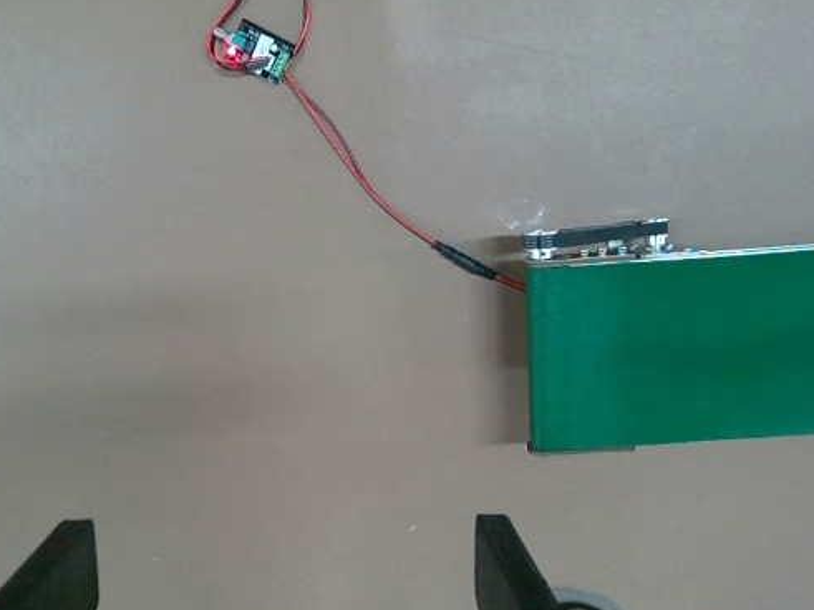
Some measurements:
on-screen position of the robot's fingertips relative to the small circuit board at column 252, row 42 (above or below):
below
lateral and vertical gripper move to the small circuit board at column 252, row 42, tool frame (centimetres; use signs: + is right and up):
-5.3, 23.1
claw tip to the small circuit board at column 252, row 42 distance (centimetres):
44.5
